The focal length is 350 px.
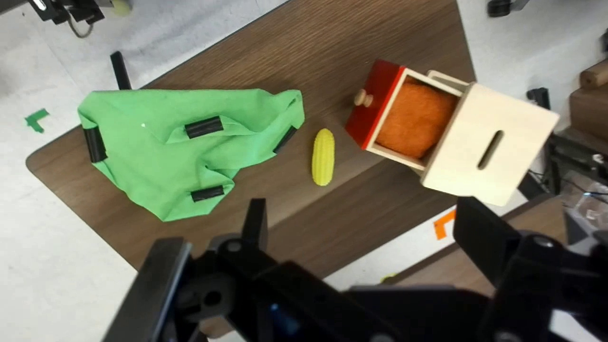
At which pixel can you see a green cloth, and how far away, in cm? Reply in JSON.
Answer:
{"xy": [161, 142], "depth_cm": 47.9}

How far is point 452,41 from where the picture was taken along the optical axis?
0.498 meters

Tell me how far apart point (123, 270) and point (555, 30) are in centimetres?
172.7

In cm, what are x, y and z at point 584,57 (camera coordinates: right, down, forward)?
(96.9, -40.0, 121.2)

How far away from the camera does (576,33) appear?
1169 millimetres

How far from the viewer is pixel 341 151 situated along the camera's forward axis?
54.7cm

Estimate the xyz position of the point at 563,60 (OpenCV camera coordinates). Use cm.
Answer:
(88.9, -38.8, 120.1)

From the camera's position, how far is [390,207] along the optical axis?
610 millimetres

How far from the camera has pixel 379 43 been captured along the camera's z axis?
481 millimetres

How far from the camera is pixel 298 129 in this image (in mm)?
519

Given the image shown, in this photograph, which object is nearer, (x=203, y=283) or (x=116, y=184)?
(x=203, y=283)

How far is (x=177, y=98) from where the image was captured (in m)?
0.458

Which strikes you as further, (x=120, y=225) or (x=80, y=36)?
(x=80, y=36)

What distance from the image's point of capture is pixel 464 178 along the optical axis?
0.444m

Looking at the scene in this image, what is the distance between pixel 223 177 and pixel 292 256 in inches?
7.78

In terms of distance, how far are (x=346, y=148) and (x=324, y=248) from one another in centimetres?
18.9

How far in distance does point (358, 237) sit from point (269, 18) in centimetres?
38.8

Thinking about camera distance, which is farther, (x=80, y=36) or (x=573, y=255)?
(x=80, y=36)
